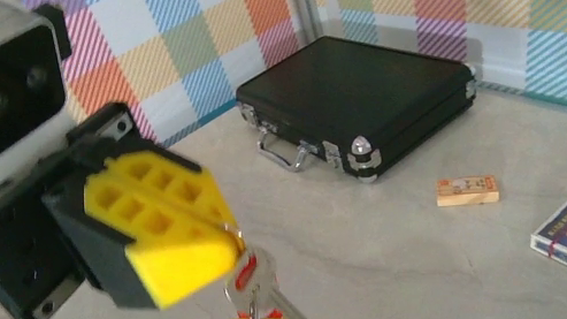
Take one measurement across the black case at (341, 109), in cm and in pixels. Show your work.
Physical span: about 30.7 cm
Edge pixels: (238, 89), (440, 128)
Span in the image = sqrt((440 - 238)^2 + (128 - 89)^2) = 206 px
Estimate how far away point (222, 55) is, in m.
0.850
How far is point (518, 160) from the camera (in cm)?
50.1
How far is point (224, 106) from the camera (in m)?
0.894
